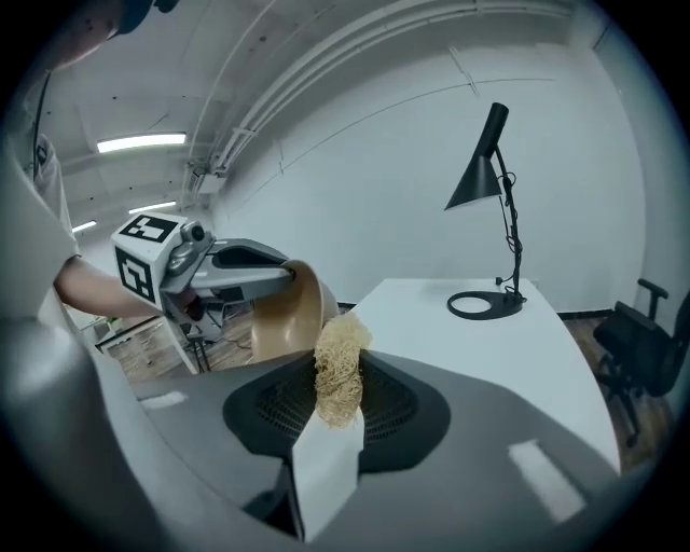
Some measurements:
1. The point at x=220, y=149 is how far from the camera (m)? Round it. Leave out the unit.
2.2
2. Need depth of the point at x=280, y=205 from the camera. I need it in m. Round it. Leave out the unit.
2.3
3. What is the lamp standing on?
A white table
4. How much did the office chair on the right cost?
The photo can't show what the chair cost, so I can't tell.
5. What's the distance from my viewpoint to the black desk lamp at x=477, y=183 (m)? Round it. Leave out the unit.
0.3
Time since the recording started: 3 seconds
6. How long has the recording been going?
3 seconds
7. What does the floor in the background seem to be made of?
Wood or wood-look boards
